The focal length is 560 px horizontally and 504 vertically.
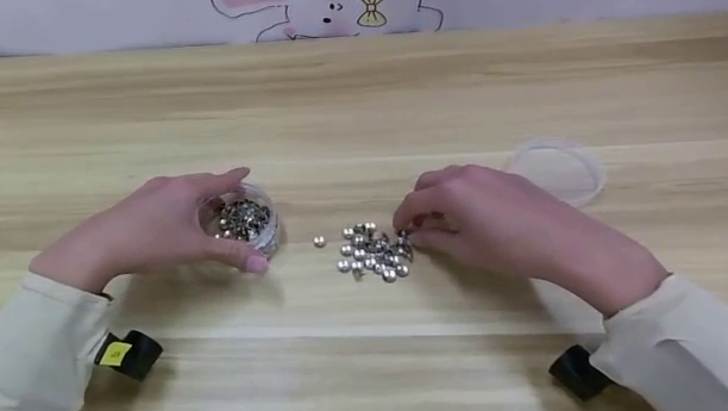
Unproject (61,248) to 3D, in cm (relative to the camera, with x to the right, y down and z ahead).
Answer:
(-18.2, 3.1, 32.2)

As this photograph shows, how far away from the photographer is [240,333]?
0.420 m

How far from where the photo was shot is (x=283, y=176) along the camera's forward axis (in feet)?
1.613

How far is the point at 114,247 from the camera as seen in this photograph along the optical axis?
331 millimetres

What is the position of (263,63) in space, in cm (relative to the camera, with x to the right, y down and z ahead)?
(-10.6, -16.7, 57.4)

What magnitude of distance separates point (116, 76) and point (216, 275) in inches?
11.23

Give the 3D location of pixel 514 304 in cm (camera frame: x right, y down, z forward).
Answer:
(10.5, 7.6, 44.0)

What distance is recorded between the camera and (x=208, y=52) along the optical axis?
0.590 meters

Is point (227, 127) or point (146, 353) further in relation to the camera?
point (227, 127)

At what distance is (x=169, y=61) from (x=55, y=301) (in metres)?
0.361

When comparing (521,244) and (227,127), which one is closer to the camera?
(521,244)

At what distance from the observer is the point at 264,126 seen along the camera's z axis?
51.9 centimetres

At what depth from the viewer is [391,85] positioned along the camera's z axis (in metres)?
0.551

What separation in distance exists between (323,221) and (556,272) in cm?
18.5

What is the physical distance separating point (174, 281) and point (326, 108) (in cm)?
22.6

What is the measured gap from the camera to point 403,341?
421 millimetres

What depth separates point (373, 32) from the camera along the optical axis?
0.597 meters

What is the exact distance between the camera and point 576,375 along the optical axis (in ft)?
1.249

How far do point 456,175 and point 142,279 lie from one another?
25.1cm

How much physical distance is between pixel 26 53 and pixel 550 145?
559 mm
